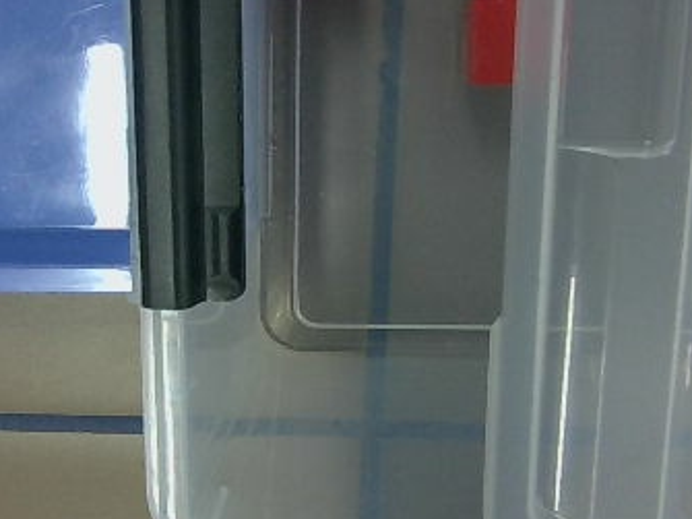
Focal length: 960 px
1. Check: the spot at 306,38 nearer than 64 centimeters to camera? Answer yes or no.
Yes
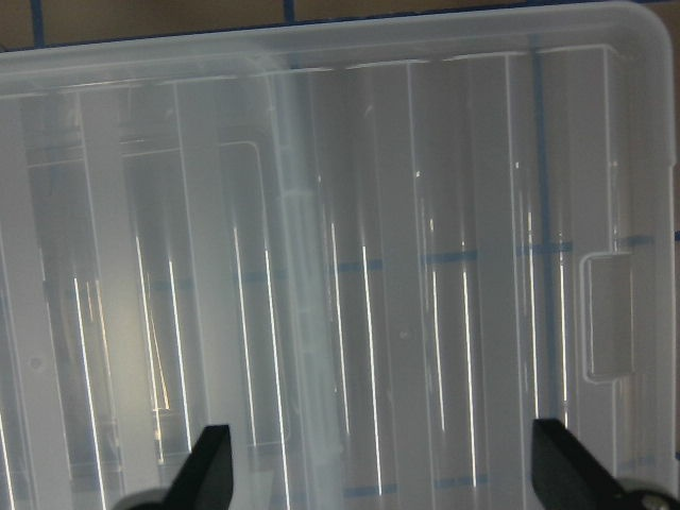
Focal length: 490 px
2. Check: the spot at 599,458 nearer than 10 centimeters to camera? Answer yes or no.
No
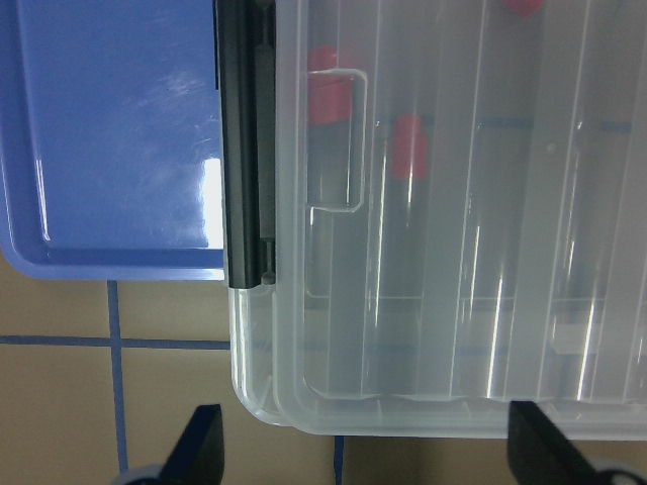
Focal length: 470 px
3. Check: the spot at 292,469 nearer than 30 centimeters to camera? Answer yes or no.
No
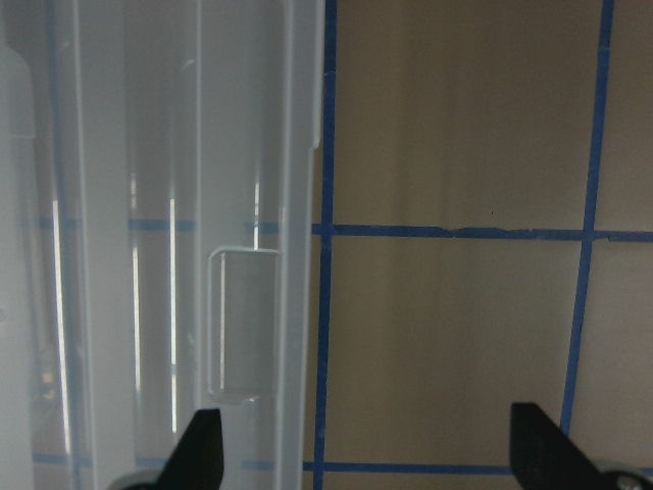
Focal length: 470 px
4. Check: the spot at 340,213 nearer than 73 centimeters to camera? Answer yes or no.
Yes
